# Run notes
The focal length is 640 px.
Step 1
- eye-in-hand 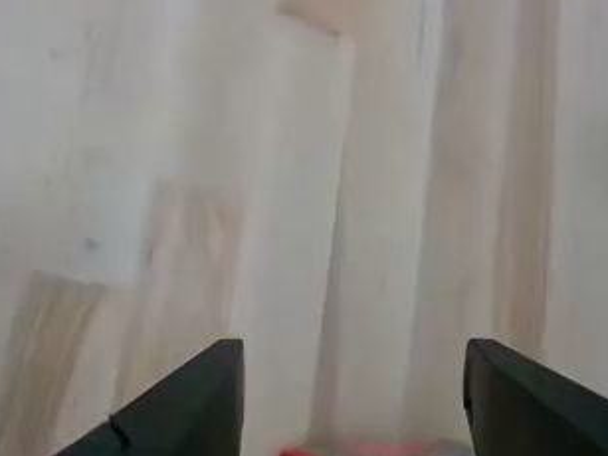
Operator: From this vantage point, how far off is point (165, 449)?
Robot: around 6.7 cm
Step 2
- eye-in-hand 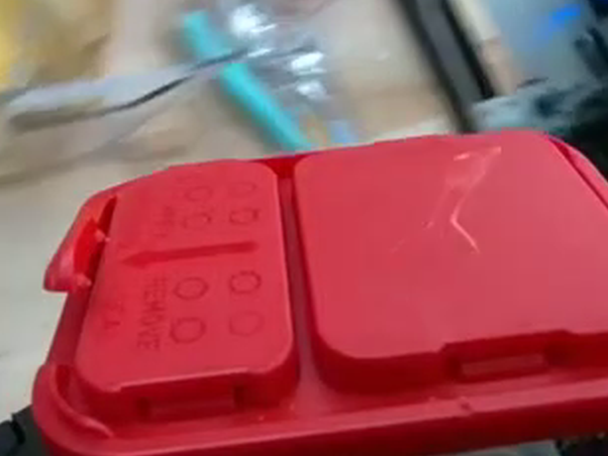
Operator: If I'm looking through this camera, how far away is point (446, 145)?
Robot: around 8.3 cm
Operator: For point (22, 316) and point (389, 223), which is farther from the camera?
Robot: point (22, 316)
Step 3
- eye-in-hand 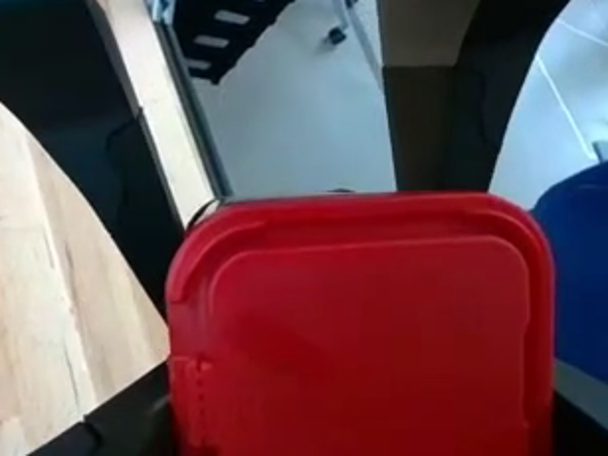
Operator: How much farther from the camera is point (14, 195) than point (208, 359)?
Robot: around 34.1 cm
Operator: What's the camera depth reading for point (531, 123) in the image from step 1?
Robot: around 35.3 cm
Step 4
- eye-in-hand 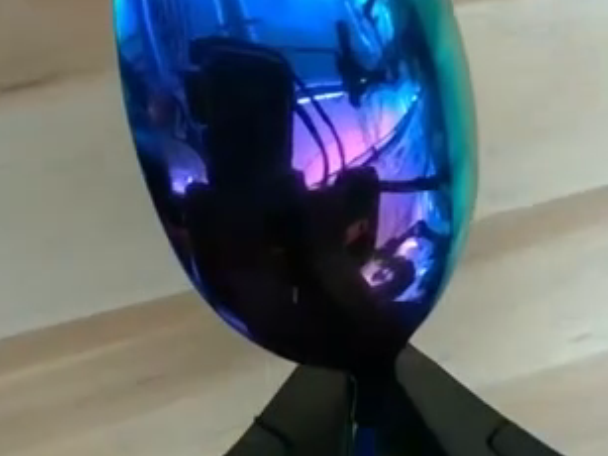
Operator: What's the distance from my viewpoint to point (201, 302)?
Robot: around 13.1 cm
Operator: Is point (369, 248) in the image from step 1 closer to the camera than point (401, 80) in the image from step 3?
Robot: no
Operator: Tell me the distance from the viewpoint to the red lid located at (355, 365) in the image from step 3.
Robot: around 7.2 cm
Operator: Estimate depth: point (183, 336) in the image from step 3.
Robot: around 7.1 cm
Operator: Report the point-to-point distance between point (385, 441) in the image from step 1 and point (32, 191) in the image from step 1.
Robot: around 19.2 cm
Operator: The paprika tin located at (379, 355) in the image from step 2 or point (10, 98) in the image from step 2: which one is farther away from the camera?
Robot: point (10, 98) in the image from step 2
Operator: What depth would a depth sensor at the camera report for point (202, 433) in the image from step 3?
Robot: around 7.1 cm
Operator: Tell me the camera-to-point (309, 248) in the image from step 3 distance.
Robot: around 7.0 cm
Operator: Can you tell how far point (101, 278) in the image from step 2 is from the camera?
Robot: around 6.9 cm
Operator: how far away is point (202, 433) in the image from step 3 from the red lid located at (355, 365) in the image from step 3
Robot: around 1.9 cm
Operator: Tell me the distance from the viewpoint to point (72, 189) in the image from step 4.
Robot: around 11.7 cm
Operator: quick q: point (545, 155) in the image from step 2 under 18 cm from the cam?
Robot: yes
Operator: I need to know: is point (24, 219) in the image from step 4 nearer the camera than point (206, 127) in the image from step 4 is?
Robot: no
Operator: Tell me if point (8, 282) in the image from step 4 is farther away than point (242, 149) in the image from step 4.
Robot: yes
